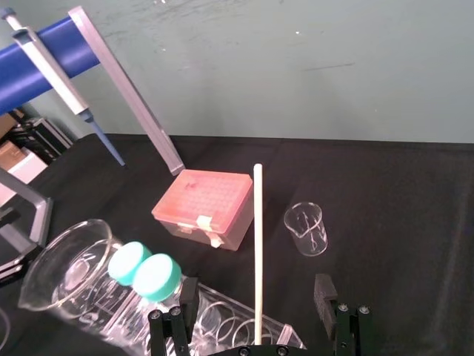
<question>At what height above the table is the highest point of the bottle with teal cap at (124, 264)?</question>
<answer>Its top is 125 mm up.</answer>
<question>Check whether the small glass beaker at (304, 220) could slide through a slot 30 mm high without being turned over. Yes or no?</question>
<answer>no</answer>
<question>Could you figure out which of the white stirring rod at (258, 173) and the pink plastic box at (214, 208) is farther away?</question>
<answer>The pink plastic box is the farther one.</answer>
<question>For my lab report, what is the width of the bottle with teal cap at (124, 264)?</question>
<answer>34 mm or so.</answer>
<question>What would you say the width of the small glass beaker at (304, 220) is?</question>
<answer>My estimate is 33 mm.</answer>
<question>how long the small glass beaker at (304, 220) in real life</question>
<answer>My estimate is 60 mm.</answer>
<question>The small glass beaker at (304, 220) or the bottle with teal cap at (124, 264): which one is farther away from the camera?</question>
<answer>It's the small glass beaker.</answer>
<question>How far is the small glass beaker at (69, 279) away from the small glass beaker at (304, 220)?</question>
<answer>The distance is about 249 mm.</answer>
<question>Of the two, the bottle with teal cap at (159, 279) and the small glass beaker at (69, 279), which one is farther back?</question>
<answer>My answer is the small glass beaker.</answer>
